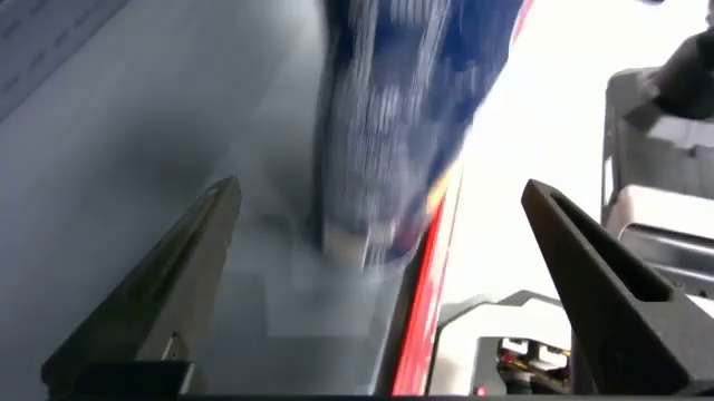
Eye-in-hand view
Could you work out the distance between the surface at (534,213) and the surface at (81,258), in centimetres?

22.6 centimetres

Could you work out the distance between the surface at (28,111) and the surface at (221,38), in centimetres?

14.1 centimetres

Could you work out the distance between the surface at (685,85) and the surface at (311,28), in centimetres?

41.8 centimetres

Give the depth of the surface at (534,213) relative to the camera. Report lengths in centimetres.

11.9 centimetres

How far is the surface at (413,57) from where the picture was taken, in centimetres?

9.3 centimetres

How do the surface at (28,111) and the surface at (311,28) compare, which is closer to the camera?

the surface at (28,111)

